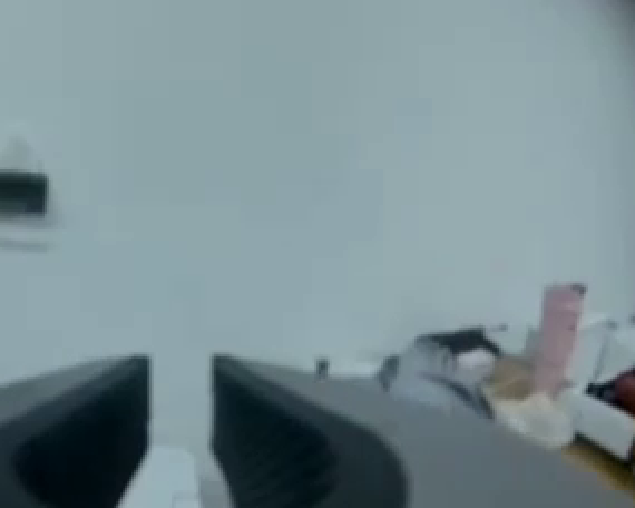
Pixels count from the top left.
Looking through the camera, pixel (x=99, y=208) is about 651 millimetres away.
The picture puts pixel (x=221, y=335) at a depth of 817 millimetres.
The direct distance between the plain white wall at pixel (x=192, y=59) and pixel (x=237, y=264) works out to 528 millimetres.
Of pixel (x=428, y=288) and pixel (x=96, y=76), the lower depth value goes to pixel (x=96, y=76).
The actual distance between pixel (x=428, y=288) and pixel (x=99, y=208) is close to 939 millimetres.
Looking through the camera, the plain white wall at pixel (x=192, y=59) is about 691 millimetres away.
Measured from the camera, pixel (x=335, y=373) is 835 millimetres away.
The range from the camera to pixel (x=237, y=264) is 808 millimetres.
